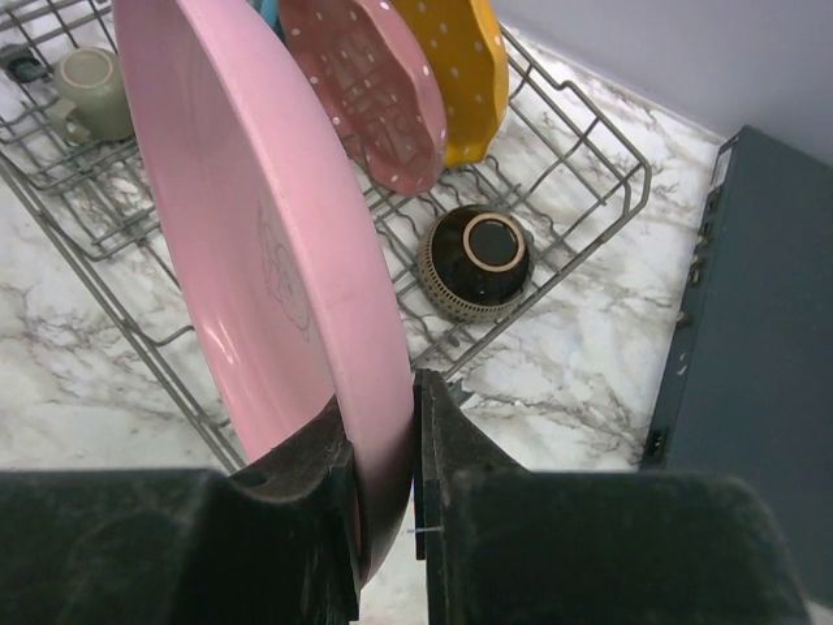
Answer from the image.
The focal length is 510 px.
[INFO] the dark brown bowl at (473, 261) width: 0.100 meters
[INFO] the dark brown bowl at (473, 261) depth value: 0.428 meters
[INFO] 3D distance between the pink plate at (232, 176) and the rack at (91, 194): 0.348 meters
[INFO] the pink plate at (232, 176) vs the rack at (91, 194) nearer camera: The pink plate
